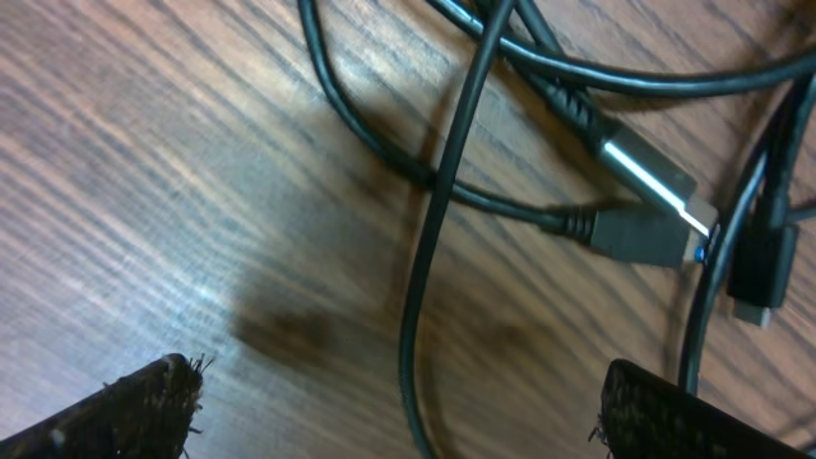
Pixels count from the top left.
How far in the gripper's pointing direction does the plug located at (x=766, y=244) lie beyond the fingertips?
Answer:
~0.023 m.
Is the plug located at (x=766, y=244) on the gripper's right or left side?
Answer:
Right.
What vertical correction in the tool frame aligns the tool tip with the plug located at (x=766, y=244)?
Answer:
Up: 0.024 m.
